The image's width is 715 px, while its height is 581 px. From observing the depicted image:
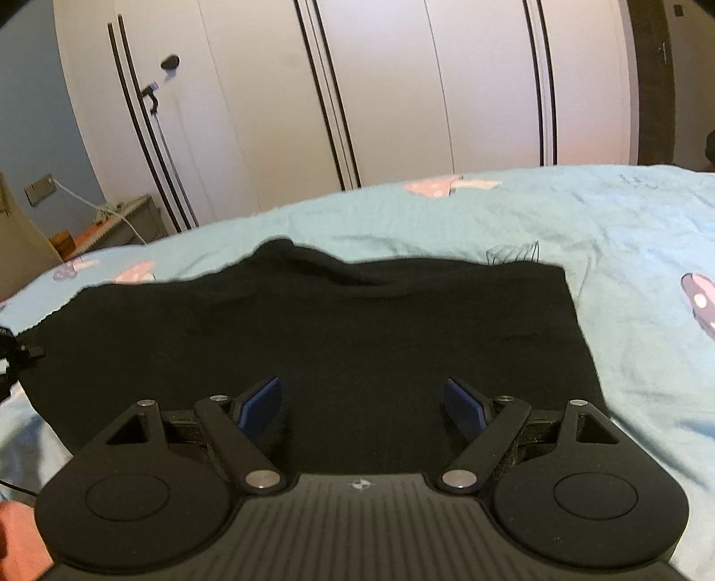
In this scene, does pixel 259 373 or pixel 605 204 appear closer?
pixel 259 373

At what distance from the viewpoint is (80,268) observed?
0.603 meters

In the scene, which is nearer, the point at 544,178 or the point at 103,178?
the point at 544,178

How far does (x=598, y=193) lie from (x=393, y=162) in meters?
0.927

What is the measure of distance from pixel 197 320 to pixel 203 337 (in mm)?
25

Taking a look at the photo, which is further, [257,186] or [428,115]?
[257,186]

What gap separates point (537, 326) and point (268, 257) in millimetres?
225

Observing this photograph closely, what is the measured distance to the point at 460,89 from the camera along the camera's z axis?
95.2cm

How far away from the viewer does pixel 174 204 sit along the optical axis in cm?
129.6

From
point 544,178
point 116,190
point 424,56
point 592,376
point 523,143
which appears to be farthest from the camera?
point 116,190

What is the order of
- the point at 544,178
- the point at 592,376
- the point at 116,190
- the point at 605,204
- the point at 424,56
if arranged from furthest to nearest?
the point at 116,190
the point at 424,56
the point at 544,178
the point at 605,204
the point at 592,376

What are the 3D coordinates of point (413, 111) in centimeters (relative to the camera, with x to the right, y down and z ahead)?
(17.5, -67.9, 102.7)

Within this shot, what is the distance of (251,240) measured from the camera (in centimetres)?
45.0

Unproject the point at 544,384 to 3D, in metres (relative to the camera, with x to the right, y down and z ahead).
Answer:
(0.102, 0.045, 0.164)

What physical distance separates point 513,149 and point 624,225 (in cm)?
98.6

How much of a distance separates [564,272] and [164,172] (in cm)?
151.9

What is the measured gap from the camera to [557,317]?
199 millimetres

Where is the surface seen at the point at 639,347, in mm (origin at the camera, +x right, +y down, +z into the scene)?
(180, 28, 161)

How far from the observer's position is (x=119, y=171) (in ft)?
3.848

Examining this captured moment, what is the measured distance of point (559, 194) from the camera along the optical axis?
357mm

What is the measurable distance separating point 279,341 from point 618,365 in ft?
0.742

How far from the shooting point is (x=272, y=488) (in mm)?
55

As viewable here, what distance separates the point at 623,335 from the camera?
174 millimetres
